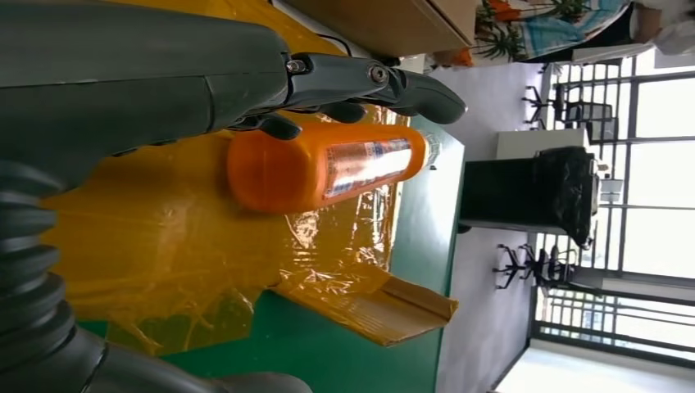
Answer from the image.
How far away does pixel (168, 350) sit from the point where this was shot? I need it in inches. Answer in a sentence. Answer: Pixel (168, 350) is at a depth of 8.3 in.
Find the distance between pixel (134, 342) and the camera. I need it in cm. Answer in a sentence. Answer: Looking through the camera, pixel (134, 342) is about 19.4 cm away.
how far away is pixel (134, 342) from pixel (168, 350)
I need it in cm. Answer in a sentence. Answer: Pixel (134, 342) lies at a distance from pixel (168, 350) of about 2.3 cm.
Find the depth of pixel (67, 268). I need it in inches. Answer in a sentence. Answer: Relative to the camera, pixel (67, 268) sits at a depth of 6.4 in.
